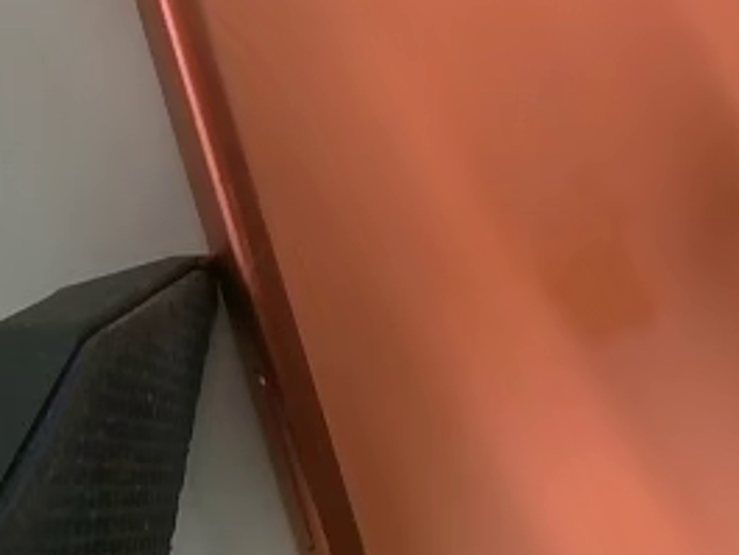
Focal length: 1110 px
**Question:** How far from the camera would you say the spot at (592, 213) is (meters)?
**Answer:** about 0.105 m

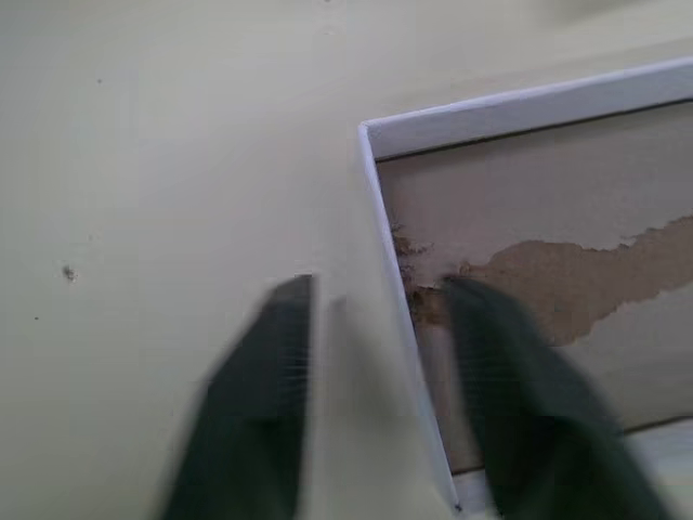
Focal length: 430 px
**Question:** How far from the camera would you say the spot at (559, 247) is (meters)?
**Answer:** about 0.113 m

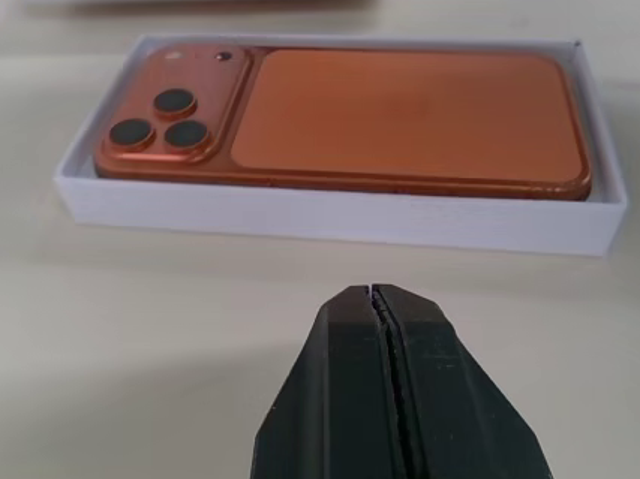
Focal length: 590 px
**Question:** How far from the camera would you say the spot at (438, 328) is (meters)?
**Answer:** about 0.076 m

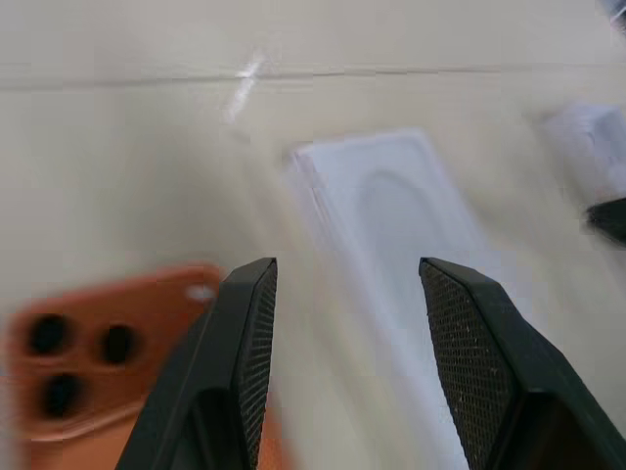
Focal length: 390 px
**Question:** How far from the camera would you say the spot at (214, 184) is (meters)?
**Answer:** about 0.177 m

